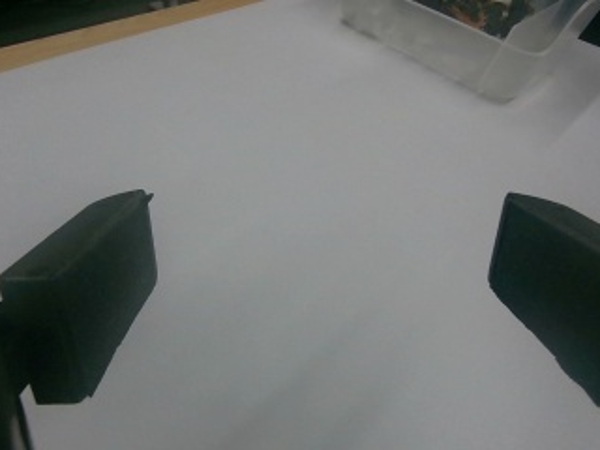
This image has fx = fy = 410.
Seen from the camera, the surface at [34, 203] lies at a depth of 24 centimeters.
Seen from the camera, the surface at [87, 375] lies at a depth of 7 centimeters.
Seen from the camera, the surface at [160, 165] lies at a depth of 28 centimeters.
